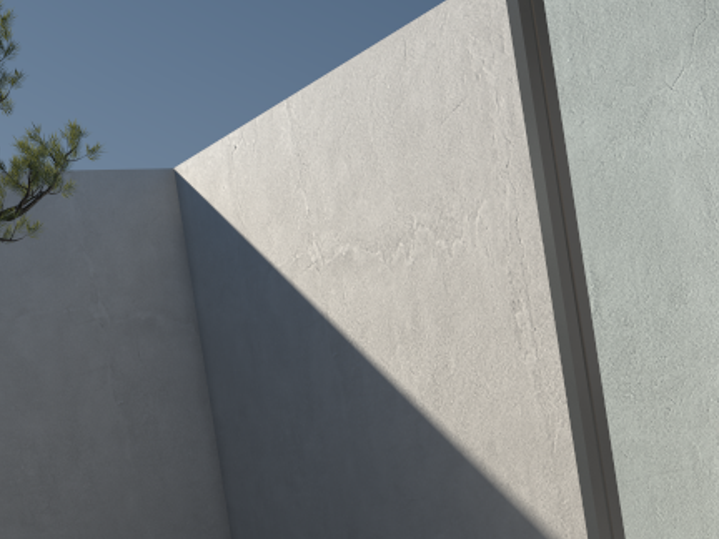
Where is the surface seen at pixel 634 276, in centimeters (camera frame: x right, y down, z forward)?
(35, 1, 192)

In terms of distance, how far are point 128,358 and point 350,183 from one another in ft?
5.94

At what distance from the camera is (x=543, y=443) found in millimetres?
5813

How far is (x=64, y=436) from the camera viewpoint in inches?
300

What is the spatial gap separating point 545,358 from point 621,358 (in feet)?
12.9

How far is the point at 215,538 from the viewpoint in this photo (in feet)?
26.1

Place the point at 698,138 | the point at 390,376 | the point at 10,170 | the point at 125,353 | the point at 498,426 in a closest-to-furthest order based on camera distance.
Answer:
the point at 698,138, the point at 10,170, the point at 498,426, the point at 390,376, the point at 125,353

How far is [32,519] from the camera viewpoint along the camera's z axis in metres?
7.43

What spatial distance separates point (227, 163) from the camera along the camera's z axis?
7.81 m

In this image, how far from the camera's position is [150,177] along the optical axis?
27.0 feet

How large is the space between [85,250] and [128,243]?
0.26 meters

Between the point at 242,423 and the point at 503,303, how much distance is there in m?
2.30

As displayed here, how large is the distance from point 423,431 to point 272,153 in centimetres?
174

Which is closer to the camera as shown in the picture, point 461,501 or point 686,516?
point 686,516

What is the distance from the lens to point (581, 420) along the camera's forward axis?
181cm

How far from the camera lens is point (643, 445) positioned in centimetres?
187

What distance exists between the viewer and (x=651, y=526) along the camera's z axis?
1.85 m

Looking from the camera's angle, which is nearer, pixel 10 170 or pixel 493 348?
pixel 10 170

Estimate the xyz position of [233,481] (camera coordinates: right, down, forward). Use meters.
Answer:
(-0.68, 1.15, 7.95)

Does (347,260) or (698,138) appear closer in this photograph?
(698,138)

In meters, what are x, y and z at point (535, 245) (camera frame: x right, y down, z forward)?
(0.68, -0.09, 5.82)

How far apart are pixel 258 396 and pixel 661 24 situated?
580 centimetres

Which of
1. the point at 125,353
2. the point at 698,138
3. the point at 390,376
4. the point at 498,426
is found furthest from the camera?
the point at 125,353
